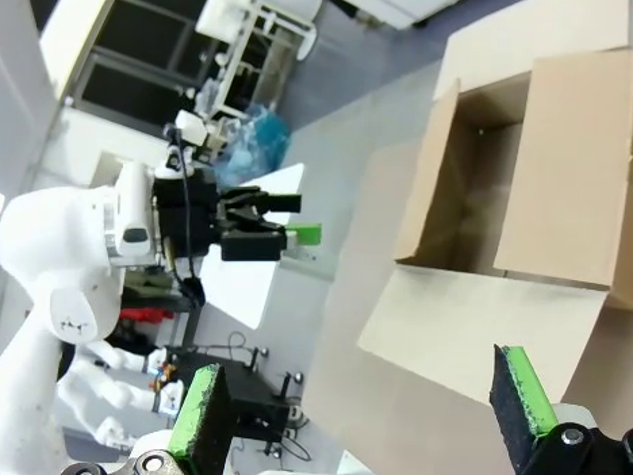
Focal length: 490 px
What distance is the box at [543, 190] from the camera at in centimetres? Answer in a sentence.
The box at [543, 190] sits about 44.5 centimeters away.

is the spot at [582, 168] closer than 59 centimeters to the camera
Yes.

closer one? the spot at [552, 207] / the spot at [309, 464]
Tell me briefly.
The spot at [552, 207], I think.

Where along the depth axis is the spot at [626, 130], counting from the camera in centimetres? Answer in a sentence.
The depth is 38.8 centimeters.

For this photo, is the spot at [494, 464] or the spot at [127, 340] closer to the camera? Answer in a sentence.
It looks like the spot at [494, 464] is nearer.

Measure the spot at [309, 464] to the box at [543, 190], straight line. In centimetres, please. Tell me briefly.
approx 233.7 centimeters

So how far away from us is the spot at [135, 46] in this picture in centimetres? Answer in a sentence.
I'd say 451.6 centimeters.

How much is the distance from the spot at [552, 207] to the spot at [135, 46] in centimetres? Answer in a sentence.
I'd say 494.5 centimeters.

